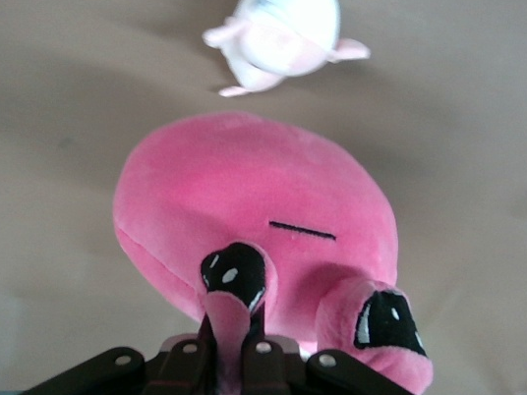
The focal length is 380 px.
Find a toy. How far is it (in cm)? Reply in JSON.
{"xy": [279, 35], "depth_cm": 35.2}
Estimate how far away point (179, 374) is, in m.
0.101
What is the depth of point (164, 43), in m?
0.481
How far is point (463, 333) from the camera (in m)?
0.920
